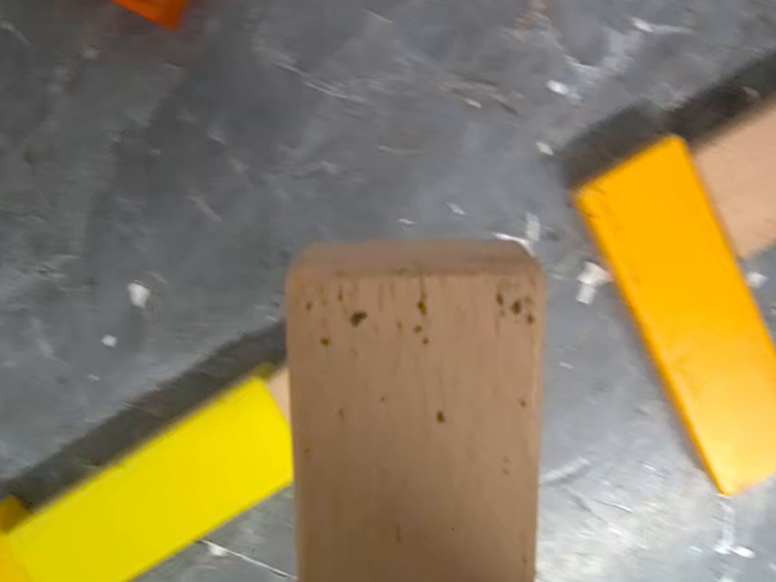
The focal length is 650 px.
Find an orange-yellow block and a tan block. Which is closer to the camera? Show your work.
Orange-yellow block: pixel (695, 314), depth ≈ 16.9 cm
Tan block: pixel (415, 449), depth ≈ 7.3 cm
Comparison: 7.3 < 16.9
Closer to the camera: tan block
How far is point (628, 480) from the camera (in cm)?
19.2
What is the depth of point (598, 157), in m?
0.177
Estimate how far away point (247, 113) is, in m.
0.178
